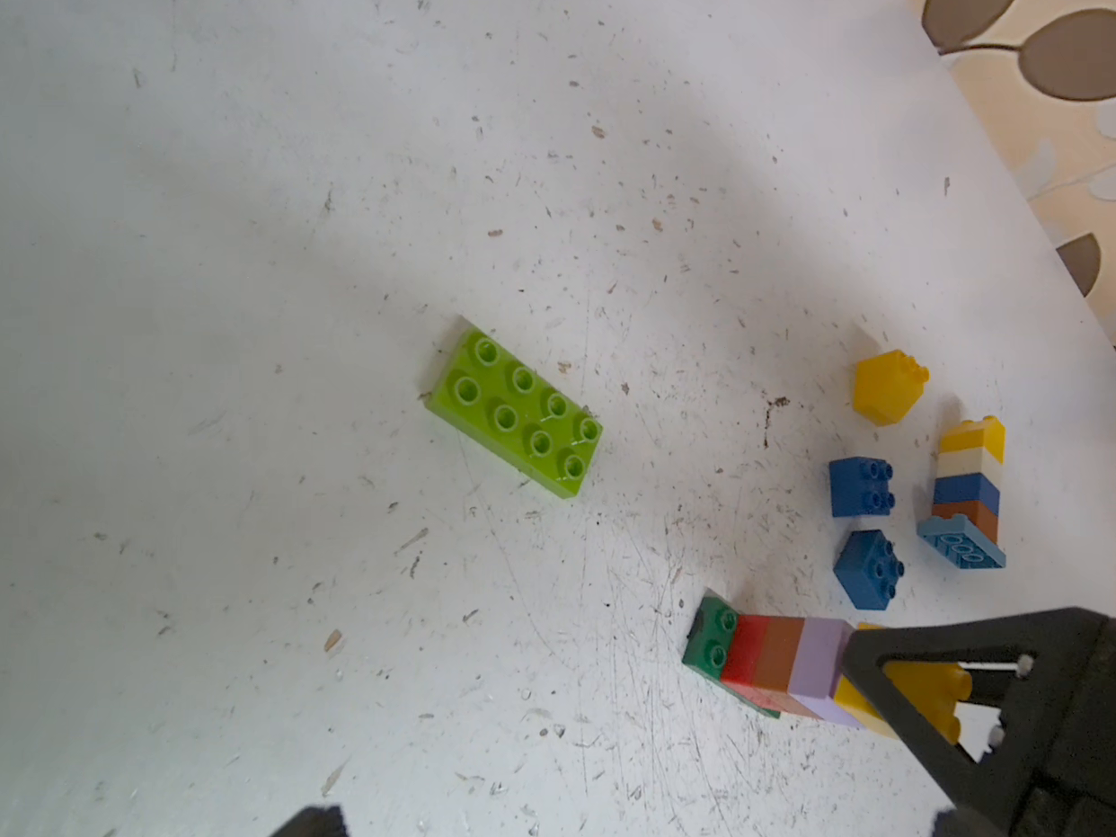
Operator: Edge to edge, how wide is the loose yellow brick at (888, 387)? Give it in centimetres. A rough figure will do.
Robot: 4 centimetres
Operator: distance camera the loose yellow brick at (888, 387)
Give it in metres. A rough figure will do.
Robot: 0.37 metres
